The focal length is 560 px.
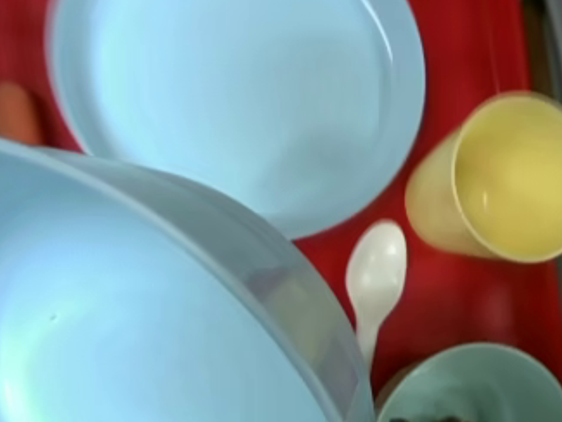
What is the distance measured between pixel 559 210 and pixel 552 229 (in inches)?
0.46

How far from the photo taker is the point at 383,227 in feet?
0.987

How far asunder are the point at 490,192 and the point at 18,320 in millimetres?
254

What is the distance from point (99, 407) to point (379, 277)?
182 mm

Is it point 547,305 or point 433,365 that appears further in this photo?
point 547,305

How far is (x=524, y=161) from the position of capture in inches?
11.00

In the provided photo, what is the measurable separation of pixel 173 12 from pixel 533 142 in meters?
0.195

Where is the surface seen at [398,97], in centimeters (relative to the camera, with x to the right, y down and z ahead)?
(6.7, -6.4, 31.4)

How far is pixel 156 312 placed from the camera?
138 mm

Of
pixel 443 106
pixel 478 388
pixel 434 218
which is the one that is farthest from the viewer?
pixel 443 106

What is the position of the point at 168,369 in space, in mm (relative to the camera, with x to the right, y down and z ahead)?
(-27, 39, 142)

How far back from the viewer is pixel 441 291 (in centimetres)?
31.2

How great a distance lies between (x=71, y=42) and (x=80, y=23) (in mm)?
12

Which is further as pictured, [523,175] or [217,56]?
[217,56]

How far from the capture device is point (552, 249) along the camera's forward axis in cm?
24.0

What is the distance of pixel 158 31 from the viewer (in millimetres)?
306

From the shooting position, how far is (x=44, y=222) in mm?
126

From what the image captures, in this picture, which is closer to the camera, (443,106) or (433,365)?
(433,365)

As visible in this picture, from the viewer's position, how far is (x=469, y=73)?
1.090ft

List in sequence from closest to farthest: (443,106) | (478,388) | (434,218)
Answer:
(434,218)
(478,388)
(443,106)

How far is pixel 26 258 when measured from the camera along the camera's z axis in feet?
0.432

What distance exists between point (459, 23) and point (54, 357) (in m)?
0.293

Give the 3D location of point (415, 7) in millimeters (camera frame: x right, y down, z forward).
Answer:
(81, -121, 332)
